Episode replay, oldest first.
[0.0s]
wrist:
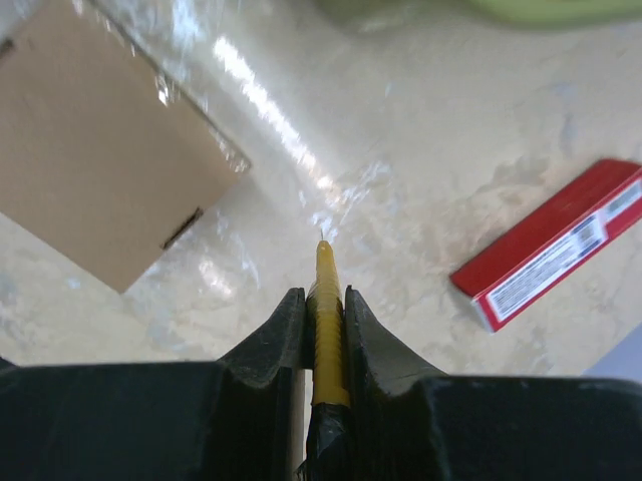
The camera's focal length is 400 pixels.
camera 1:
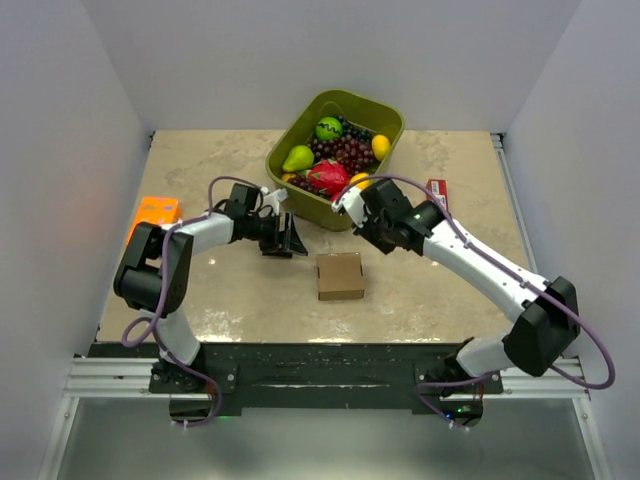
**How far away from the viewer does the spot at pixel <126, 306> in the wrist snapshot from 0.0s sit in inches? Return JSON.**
{"answer_in": 11.0}

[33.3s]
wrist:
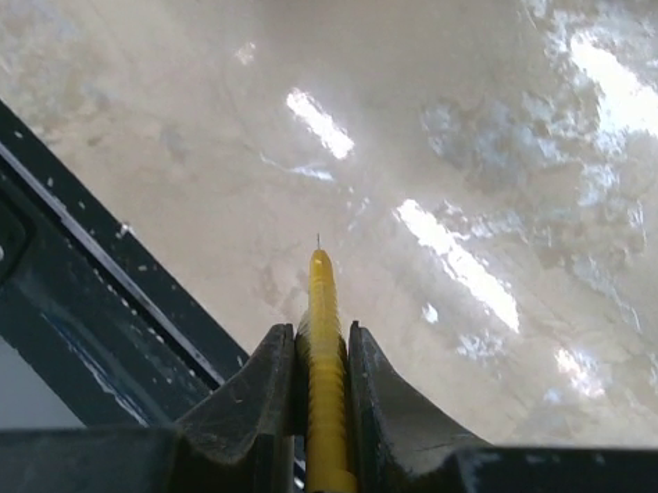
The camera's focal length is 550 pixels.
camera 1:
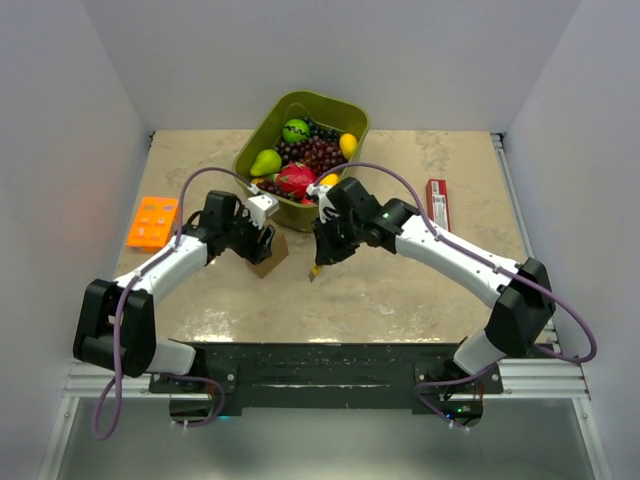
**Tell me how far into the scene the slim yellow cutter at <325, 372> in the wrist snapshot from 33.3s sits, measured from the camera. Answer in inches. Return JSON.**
{"answer_in": 4.6}

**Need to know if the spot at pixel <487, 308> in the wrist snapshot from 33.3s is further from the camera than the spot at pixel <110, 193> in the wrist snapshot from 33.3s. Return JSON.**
{"answer": false}

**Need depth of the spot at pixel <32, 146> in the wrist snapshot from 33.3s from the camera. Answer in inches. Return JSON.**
{"answer_in": 14.6}

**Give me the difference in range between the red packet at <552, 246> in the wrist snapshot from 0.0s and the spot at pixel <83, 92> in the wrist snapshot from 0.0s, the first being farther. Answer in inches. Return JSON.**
{"answer_in": 5.9}

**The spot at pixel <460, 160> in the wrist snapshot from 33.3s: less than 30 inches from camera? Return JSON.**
{"answer": true}

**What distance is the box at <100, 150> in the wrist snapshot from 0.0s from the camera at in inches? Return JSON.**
{"answer_in": 7.4}

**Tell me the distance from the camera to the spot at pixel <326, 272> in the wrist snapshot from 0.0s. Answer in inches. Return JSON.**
{"answer_in": 6.1}

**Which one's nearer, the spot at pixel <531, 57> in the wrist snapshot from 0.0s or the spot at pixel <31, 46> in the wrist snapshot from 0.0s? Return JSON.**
{"answer": "spot at pixel <31, 46> in the wrist snapshot from 0.0s"}

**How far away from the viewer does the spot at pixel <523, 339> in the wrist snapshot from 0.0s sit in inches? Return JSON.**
{"answer_in": 16.5}

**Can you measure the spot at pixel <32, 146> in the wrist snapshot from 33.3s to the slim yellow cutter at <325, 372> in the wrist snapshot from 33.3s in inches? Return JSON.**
{"answer_in": 13.3}

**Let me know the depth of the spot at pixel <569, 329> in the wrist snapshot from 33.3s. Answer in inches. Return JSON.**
{"answer_in": 10.9}

